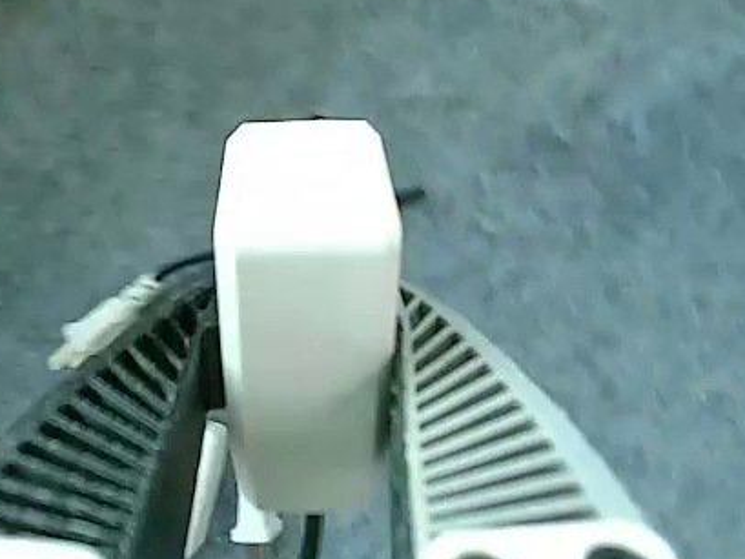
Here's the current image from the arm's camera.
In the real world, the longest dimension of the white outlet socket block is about 2.4 inches.
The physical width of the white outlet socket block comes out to 0.9 inches.
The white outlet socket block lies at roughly 4.3 inches from the camera.
